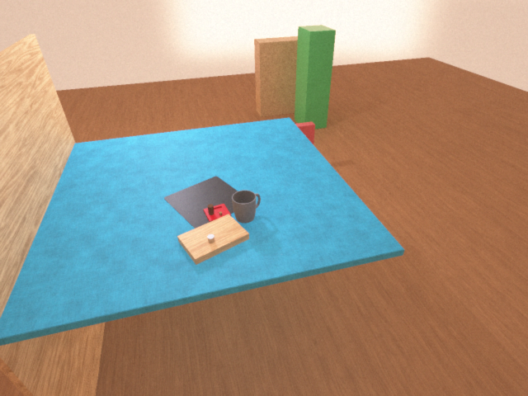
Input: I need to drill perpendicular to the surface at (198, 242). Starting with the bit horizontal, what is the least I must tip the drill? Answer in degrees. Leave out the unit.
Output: 90
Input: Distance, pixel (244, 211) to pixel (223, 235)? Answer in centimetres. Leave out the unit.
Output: 11.2
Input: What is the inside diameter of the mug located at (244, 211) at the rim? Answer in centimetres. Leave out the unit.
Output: 7.8
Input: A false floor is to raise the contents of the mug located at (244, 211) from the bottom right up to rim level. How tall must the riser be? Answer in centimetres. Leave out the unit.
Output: 8.2
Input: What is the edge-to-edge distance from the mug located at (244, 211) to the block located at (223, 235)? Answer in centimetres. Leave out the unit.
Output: 1.4
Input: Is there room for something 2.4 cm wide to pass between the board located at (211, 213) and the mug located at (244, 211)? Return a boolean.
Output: false
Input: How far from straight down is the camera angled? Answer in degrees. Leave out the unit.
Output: 55
